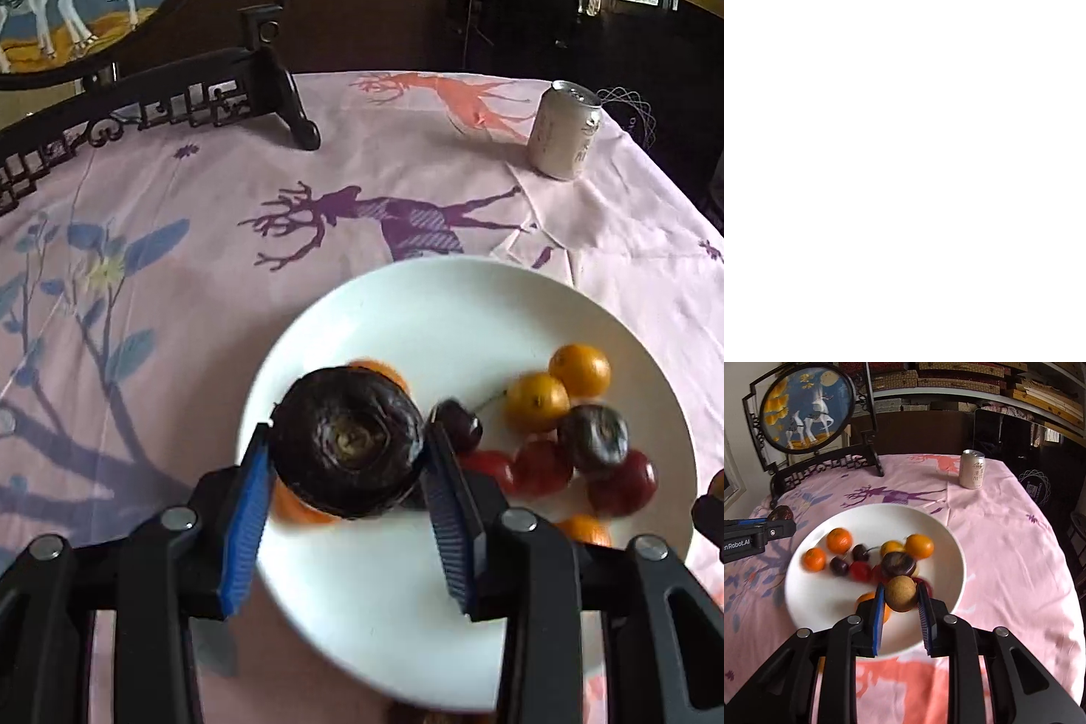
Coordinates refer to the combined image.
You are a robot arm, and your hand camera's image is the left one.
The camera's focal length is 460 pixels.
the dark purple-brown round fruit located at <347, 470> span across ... 37 mm.
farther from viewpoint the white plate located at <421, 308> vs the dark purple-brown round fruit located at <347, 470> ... The white plate.
